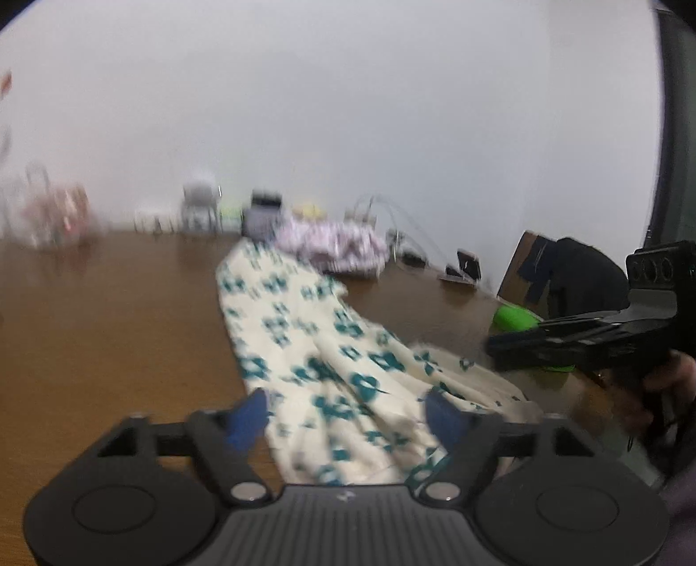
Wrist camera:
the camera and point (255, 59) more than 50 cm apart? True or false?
true

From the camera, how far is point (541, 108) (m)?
Depth: 1.158 m.

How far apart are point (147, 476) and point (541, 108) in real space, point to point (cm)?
Around 167.8 cm.

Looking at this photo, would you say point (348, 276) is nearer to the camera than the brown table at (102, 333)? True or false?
false

